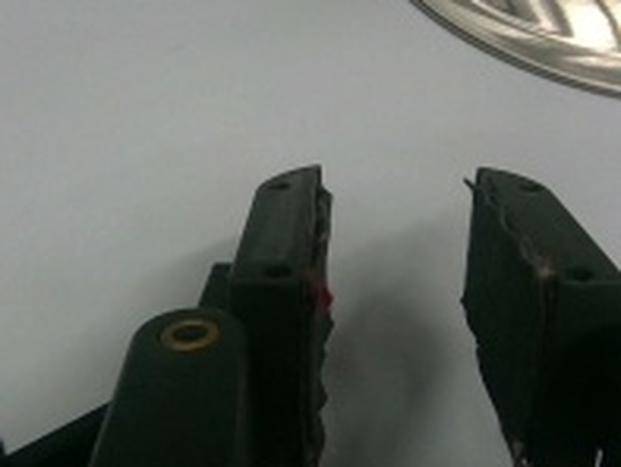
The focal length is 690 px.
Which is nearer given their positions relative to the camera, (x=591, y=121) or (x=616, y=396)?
(x=616, y=396)

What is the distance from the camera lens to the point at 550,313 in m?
0.069

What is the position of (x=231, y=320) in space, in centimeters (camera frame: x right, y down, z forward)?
(-0.8, 0.8, 6.6)

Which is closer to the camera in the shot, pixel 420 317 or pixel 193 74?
pixel 420 317

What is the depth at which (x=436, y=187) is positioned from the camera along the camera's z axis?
0.433 ft

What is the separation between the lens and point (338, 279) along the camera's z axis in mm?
121

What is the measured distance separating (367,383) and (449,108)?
6.3 cm

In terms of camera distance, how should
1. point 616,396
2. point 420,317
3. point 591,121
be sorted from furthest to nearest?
point 591,121, point 420,317, point 616,396

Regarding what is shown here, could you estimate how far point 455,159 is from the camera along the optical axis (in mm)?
136

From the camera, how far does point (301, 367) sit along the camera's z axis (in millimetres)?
68

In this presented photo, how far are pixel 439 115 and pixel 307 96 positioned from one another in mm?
28

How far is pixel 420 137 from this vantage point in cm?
13.9

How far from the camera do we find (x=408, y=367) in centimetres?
11.3

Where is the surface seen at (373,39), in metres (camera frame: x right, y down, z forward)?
(0.014, -0.044, 0.154)

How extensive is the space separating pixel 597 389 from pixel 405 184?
0.223ft

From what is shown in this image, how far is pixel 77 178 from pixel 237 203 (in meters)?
0.032

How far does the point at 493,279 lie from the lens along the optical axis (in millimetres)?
84

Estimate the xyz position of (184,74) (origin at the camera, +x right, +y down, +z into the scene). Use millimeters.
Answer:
(-27, -34, 147)

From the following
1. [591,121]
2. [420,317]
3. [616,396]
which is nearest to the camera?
[616,396]

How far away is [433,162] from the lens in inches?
5.33

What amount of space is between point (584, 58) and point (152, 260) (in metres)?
0.102

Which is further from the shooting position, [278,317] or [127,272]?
[127,272]
